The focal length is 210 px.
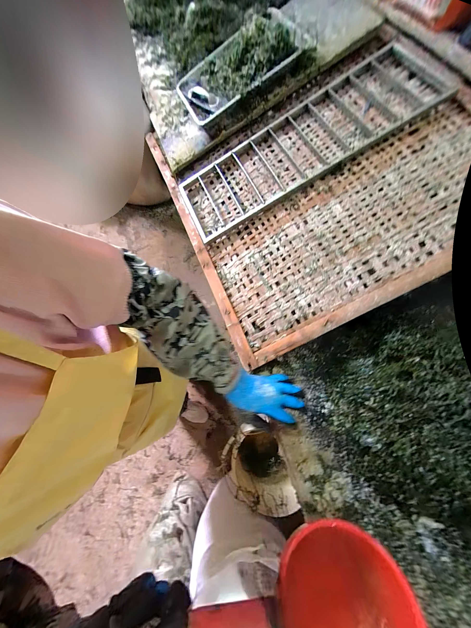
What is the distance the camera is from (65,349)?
0.203 m

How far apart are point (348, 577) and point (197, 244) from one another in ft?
2.551

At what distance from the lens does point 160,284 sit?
1.029 feet

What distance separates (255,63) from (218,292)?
673 millimetres

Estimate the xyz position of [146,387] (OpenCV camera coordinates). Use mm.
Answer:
(-178, 147, 416)

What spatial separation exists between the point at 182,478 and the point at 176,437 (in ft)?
0.633

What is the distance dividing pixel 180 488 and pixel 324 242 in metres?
1.286

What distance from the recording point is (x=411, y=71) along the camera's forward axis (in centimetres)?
54.3

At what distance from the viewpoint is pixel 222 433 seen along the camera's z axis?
1.162m

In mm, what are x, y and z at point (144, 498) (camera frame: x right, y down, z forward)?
(-472, 960, 1081)

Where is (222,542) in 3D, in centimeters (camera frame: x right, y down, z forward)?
(-4.1, 71.7, 65.3)

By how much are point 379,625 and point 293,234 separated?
27.62 inches

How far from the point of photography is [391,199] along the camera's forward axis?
497 millimetres

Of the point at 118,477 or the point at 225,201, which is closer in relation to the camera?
the point at 225,201

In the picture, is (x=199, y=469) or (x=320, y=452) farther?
(x=199, y=469)

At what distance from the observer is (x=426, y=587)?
40.8 centimetres

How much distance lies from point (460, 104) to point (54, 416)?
0.962 meters

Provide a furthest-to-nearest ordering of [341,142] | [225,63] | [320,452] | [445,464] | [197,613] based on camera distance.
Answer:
[225,63]
[341,142]
[320,452]
[445,464]
[197,613]

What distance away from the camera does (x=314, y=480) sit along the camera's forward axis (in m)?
0.463

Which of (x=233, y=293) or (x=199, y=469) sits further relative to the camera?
(x=199, y=469)

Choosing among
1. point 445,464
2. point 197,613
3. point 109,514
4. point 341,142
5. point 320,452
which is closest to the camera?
point 197,613

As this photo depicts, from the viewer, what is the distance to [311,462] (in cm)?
47.6

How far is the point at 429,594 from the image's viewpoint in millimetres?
403
